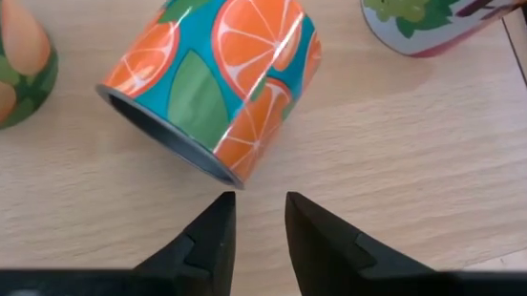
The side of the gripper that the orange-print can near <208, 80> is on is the left.
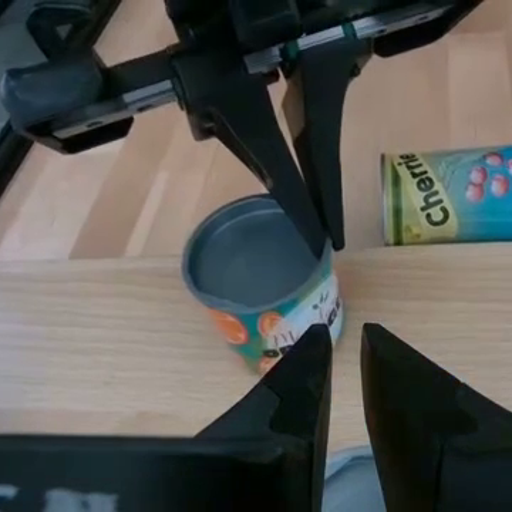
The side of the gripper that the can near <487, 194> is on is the right.
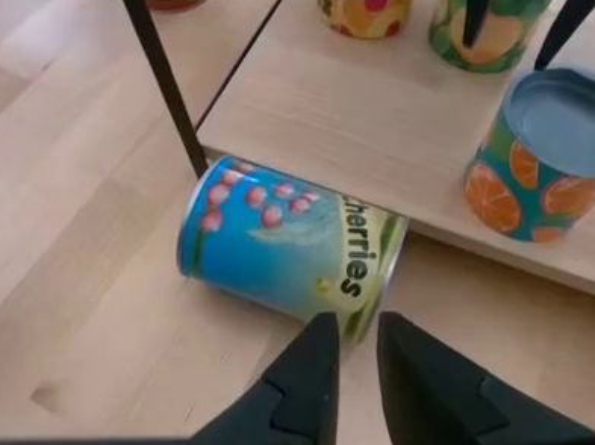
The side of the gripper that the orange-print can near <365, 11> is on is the right.
